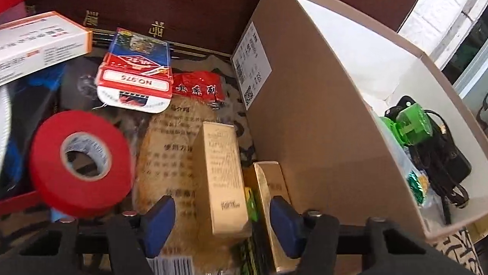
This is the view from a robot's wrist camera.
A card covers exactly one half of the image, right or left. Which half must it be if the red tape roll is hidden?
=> left
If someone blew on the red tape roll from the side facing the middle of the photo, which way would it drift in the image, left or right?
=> left
